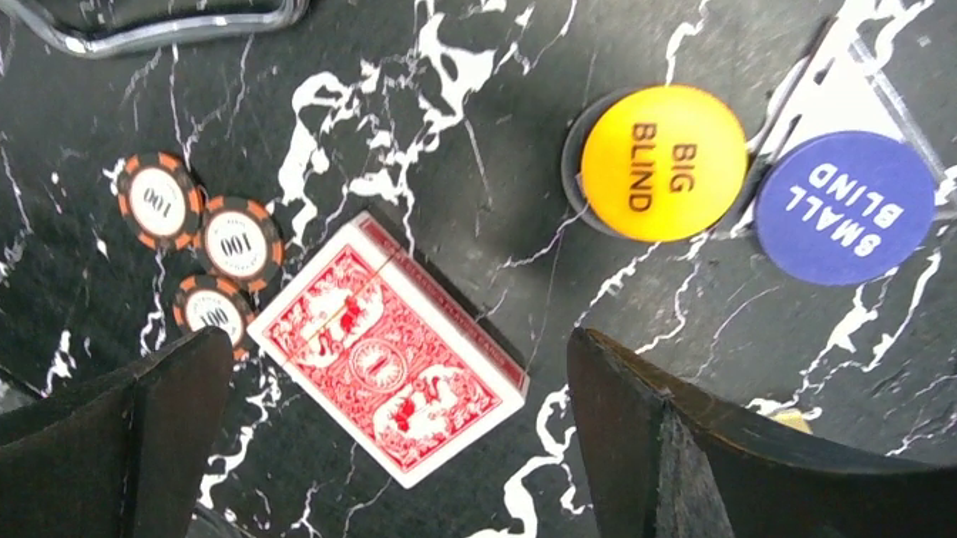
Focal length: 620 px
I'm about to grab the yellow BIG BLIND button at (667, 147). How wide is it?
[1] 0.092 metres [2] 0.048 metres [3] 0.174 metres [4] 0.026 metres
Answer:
2
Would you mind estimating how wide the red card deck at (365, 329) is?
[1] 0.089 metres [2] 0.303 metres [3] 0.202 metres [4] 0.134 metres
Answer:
1
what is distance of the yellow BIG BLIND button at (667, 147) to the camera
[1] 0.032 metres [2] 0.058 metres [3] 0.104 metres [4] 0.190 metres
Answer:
4
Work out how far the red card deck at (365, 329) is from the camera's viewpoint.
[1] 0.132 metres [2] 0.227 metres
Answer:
2
